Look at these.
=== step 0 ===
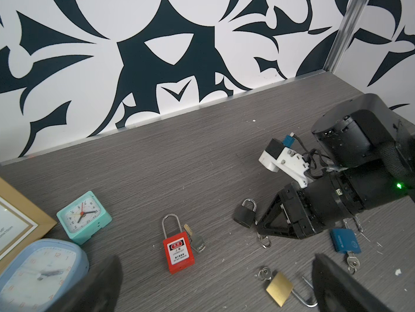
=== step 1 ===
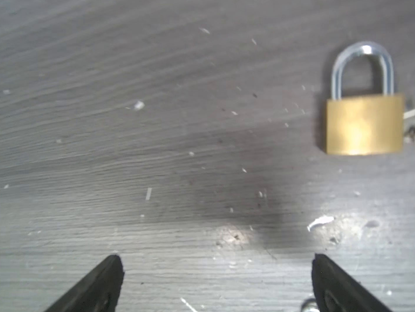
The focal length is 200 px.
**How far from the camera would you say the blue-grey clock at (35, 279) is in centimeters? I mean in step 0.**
around 27.4 centimeters

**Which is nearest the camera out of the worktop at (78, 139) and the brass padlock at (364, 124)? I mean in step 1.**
the brass padlock

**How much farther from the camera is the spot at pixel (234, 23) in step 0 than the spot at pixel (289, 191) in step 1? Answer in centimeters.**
38.3 centimeters

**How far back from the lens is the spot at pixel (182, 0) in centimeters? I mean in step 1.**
around 12.1 centimeters

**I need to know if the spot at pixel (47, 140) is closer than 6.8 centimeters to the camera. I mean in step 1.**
nope

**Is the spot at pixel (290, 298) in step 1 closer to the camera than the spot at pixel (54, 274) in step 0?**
yep

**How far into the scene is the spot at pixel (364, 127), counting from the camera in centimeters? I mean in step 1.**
around 9.7 centimeters

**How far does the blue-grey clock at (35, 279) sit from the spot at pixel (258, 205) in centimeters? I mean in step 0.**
around 35.2 centimeters

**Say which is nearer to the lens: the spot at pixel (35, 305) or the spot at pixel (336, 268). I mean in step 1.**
the spot at pixel (336, 268)

